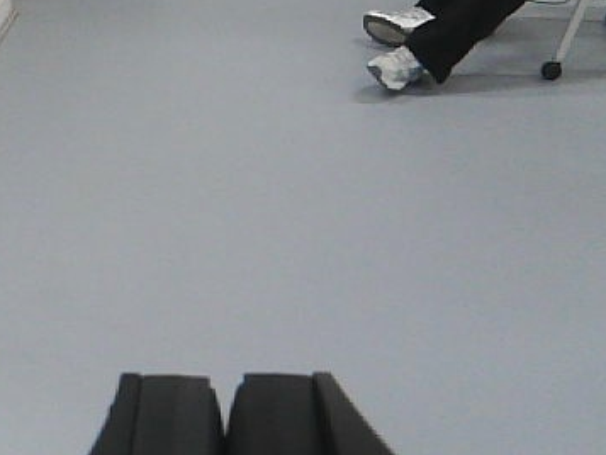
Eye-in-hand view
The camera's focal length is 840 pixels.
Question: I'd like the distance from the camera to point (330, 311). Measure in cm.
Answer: 161.5cm.

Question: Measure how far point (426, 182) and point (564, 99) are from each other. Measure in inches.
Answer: 28.8in.

